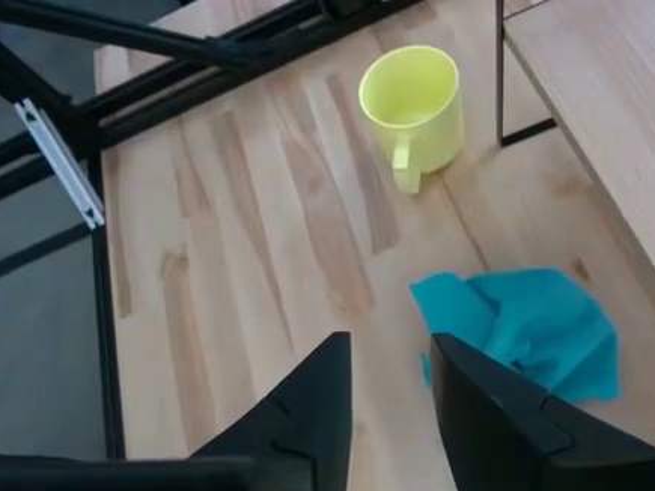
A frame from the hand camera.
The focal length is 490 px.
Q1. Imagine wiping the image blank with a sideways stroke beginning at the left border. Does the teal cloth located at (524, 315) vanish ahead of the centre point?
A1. no

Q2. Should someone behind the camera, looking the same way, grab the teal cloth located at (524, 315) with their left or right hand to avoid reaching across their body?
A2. right

